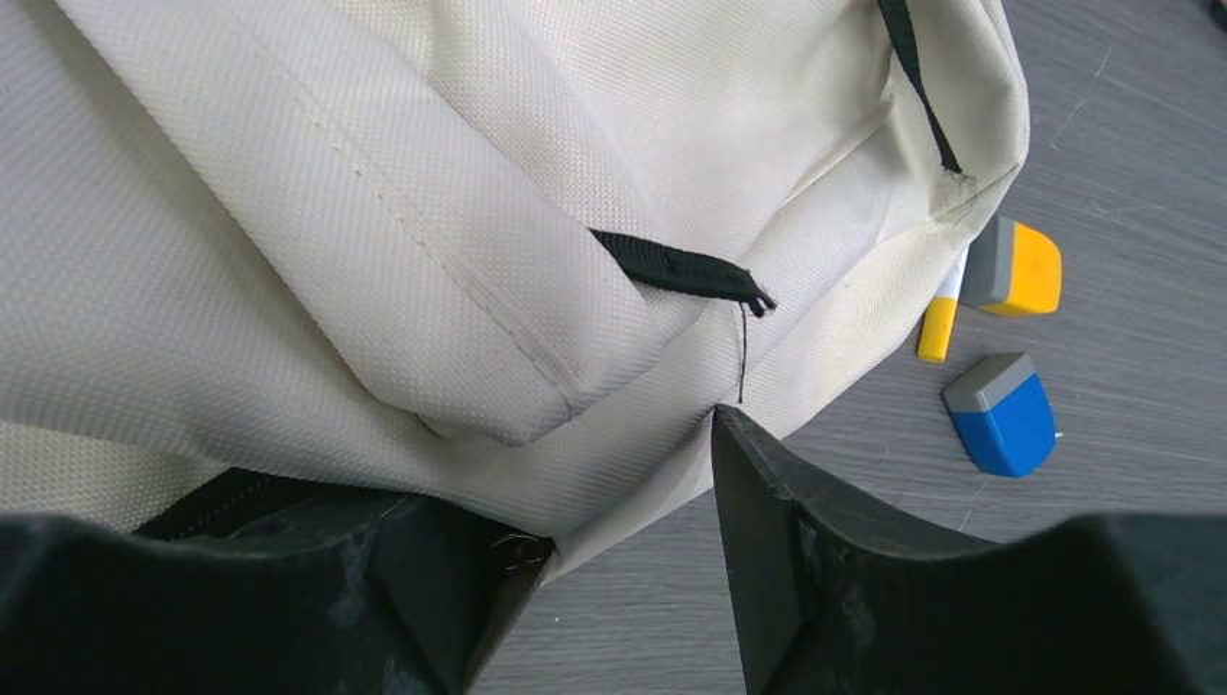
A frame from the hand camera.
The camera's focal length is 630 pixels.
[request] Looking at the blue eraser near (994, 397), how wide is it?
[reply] 4.6 centimetres
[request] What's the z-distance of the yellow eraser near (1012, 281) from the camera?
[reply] 30.2 centimetres
